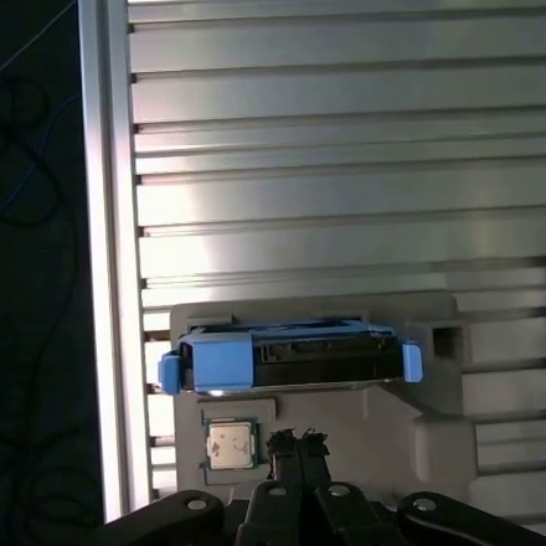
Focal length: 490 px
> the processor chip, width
Roughly 34 mm.
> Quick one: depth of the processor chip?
Roughly 349 mm.
